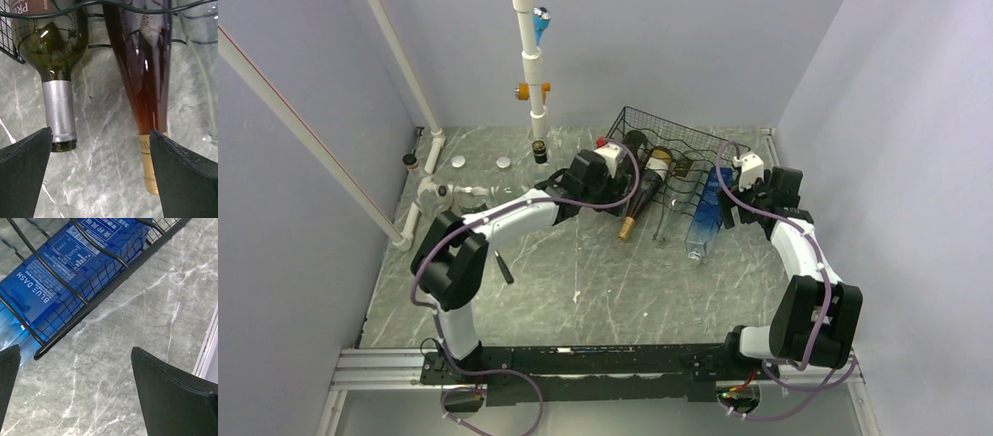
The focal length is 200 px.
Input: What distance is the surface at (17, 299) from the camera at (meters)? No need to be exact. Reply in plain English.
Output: Its depth is about 0.17 meters.
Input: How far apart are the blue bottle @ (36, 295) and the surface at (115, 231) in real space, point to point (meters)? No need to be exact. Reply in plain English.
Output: About 0.10 meters, straight-line.
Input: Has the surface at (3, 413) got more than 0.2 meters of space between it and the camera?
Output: Nope
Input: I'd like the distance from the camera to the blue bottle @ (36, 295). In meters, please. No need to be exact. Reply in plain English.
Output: That's 0.17 meters.
